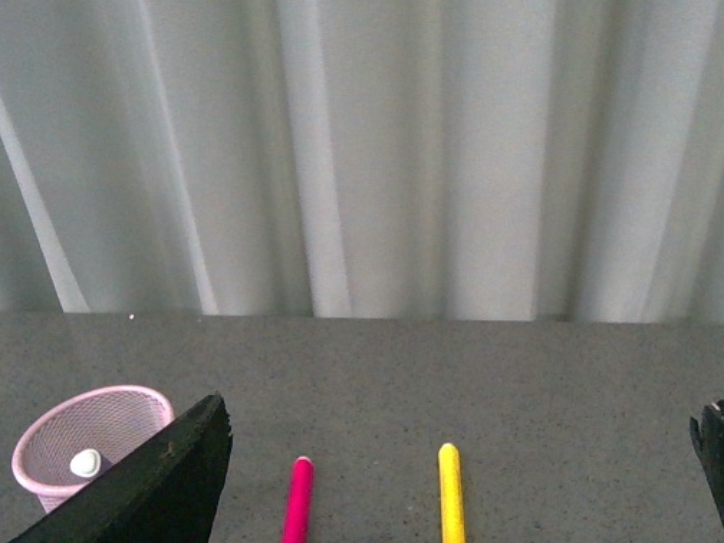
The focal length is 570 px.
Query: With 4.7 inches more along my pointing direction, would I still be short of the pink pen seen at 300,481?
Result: Yep.
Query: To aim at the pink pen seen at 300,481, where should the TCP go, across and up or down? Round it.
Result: Shift 4 inches to the left and 11 inches down.
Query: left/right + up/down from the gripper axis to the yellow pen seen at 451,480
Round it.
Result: The sideways and vertical offset from the gripper's axis to the yellow pen seen at 451,480 is 1 inch to the right and 11 inches down.
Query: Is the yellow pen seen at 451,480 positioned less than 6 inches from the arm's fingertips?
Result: Nope.
